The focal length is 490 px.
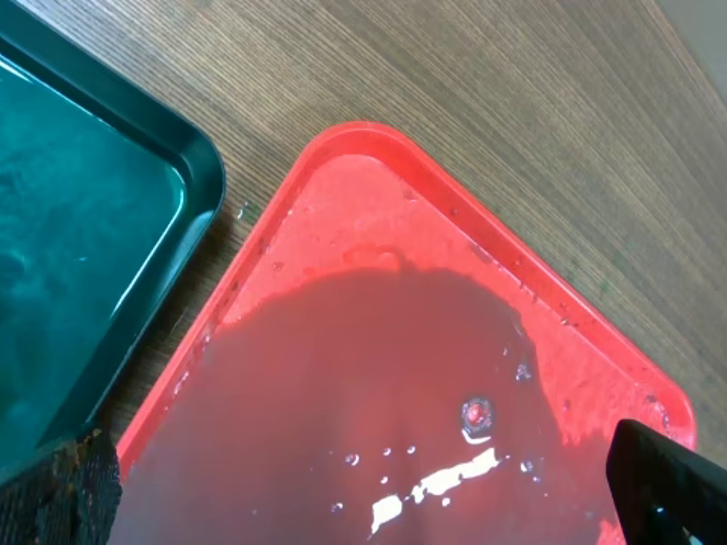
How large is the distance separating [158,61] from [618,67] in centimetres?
35.2

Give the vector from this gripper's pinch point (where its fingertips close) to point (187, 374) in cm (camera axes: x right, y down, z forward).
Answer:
(-8.1, 1.3, 13.2)

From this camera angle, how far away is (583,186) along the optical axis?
1.219ft

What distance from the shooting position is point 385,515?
0.909ft

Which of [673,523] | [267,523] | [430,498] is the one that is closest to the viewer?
[673,523]

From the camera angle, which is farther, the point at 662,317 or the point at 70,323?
the point at 662,317

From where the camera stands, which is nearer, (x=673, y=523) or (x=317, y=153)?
(x=673, y=523)

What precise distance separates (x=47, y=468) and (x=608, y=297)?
390 mm

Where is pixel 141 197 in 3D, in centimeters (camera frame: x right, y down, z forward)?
(-9.9, -3.4, 22.0)

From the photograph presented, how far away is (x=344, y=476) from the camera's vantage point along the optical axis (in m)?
0.266

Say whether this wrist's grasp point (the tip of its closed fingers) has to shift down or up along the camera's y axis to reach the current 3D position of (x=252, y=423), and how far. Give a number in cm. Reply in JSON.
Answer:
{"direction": "down", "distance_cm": 4.0}

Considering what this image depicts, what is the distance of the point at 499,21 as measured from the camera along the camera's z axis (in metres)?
0.333

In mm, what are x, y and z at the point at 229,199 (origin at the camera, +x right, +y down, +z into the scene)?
(-66, -36, 242)

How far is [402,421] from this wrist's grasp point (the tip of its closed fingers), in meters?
0.197

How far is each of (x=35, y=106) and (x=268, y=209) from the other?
103 millimetres

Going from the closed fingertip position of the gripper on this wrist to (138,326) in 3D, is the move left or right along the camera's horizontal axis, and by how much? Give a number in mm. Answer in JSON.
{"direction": "left", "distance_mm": 95}

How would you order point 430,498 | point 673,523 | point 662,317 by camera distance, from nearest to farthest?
1. point 673,523
2. point 430,498
3. point 662,317

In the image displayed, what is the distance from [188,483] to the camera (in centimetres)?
22.7

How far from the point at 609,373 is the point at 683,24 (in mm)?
315

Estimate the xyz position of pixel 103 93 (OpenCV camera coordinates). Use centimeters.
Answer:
(-10.4, -7.2, 19.6)

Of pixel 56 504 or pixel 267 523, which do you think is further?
pixel 267 523

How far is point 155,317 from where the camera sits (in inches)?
8.78

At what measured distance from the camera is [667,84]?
42.7 centimetres

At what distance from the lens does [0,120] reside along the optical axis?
0.641ft

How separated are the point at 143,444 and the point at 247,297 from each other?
0.080m

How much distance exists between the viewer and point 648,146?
1.355 ft

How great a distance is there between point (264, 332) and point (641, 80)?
378 mm
